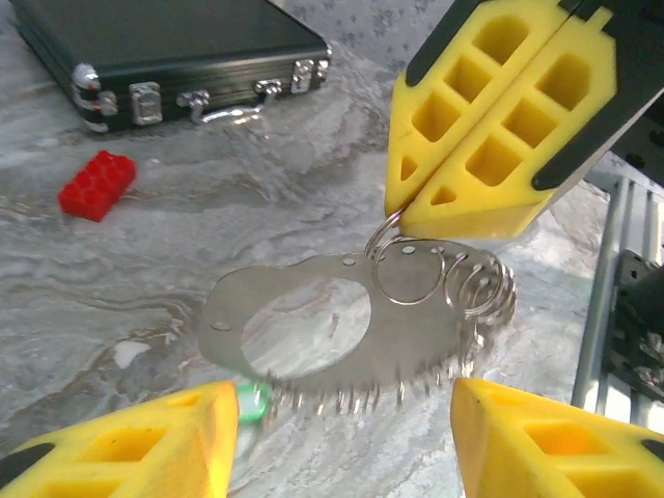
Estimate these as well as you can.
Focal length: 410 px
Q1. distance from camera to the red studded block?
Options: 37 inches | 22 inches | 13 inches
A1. 13 inches

